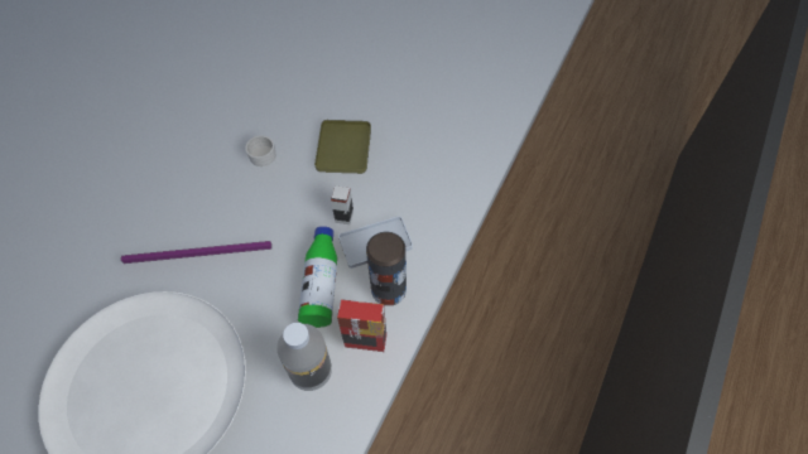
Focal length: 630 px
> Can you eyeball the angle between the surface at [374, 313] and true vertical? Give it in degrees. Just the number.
89
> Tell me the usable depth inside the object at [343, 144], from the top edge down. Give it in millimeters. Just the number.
10
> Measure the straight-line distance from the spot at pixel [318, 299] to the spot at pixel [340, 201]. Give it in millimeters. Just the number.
156
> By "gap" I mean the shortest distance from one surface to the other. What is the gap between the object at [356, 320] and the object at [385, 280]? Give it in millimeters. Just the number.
44
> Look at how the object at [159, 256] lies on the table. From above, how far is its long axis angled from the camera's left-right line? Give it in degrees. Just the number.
6
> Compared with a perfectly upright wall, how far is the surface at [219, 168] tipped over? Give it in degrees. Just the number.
90
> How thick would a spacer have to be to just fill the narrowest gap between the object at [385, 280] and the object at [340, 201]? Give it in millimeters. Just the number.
106
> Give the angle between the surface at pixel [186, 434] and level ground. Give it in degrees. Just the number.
0
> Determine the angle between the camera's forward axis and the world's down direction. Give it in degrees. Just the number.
31
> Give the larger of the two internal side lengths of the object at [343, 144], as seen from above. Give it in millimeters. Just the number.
104
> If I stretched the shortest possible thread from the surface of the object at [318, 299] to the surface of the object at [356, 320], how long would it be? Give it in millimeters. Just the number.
22
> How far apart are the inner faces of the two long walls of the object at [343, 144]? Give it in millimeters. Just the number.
85
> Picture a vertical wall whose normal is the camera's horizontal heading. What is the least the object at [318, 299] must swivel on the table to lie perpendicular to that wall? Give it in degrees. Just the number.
3
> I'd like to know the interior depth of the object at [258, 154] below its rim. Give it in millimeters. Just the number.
24
